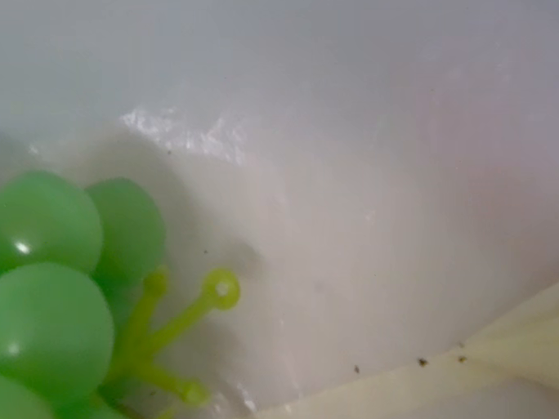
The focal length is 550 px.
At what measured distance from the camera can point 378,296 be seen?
0.116 meters

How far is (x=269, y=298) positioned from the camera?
0.374 feet

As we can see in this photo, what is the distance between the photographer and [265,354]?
112 millimetres

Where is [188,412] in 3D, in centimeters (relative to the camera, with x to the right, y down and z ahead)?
(-1.9, 3.9, 10.7)

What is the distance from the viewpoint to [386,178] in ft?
0.397

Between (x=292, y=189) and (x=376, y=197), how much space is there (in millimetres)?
18

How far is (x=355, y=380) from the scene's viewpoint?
0.113 m

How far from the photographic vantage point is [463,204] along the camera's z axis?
121 millimetres

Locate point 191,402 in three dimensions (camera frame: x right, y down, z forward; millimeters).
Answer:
(-18, 36, 106)

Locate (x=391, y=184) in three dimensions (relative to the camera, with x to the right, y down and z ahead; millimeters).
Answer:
(23, -4, 121)

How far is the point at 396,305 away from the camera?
11.7 cm

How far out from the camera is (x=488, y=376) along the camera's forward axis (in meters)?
0.116

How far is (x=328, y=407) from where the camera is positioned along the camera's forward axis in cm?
11.1

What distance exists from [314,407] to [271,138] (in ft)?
0.174
